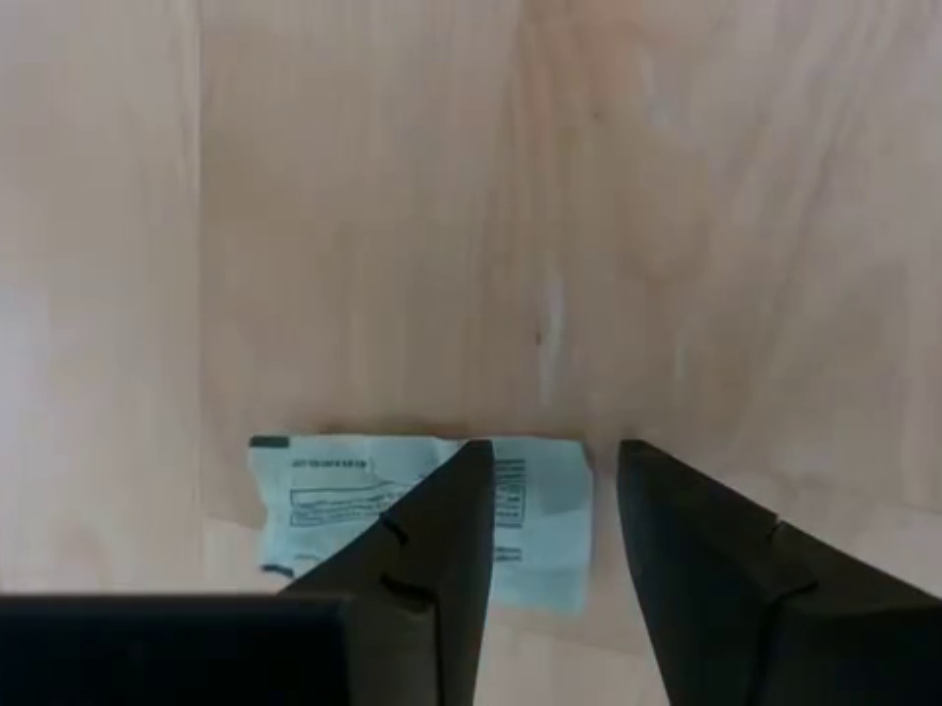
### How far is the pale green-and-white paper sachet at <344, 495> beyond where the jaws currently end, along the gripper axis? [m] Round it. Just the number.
0.01

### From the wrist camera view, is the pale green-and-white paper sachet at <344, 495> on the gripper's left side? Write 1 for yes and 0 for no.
1

